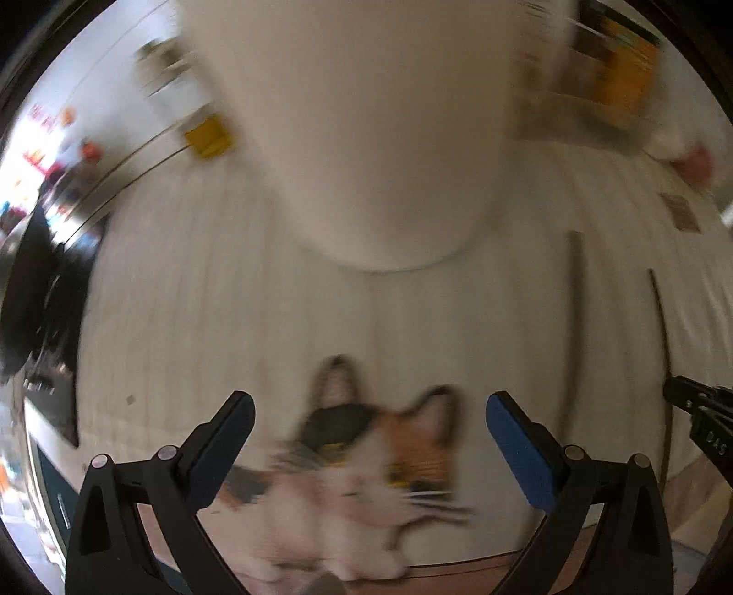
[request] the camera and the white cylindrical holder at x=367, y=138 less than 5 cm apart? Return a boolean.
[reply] false
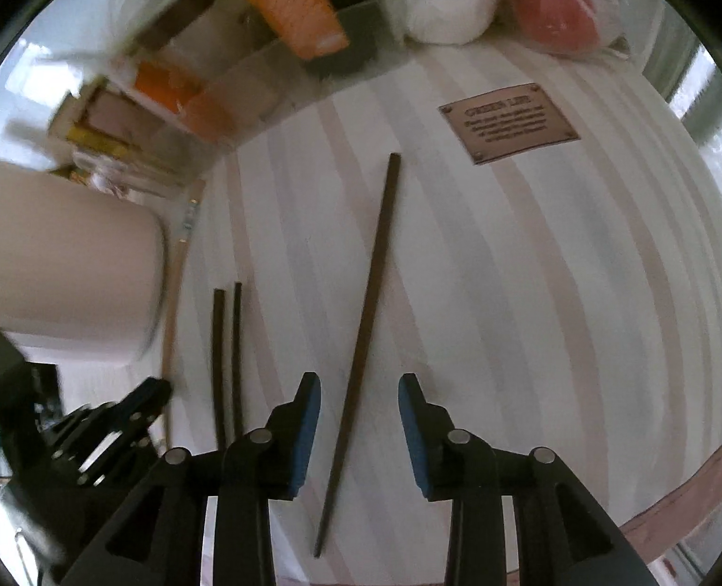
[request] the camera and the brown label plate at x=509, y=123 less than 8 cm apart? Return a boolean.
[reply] false
